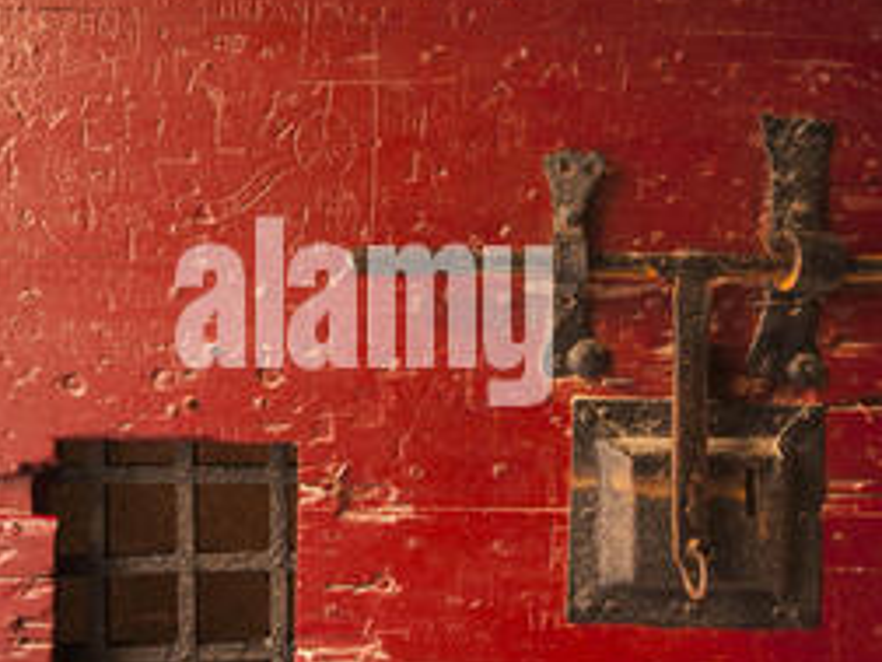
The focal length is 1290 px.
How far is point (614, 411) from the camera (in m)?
0.817
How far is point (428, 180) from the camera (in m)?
0.809
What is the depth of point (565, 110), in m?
0.810
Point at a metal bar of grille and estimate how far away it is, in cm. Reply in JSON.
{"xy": [187, 586], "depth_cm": 86.6}
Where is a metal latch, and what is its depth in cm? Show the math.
Location: (691, 450)
Opposite edges: (680, 625), (764, 117)
Apparent span = sqrt((764 - 680)^2 + (625 - 117)^2) = 515 px
True span ≈ 32.2 cm
Depth = focal length * true span / apparent span = 1290 * 32.2 / 515 = 80.7 cm
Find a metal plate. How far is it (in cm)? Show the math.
Location: (740, 516)
Opposite edges: (572, 516), (817, 516)
Apparent span = 817 - 572 = 245 px
True span ≈ 15.4 cm
Depth = focal length * true span / apparent span = 1290 * 15.4 / 245 = 81.1 cm
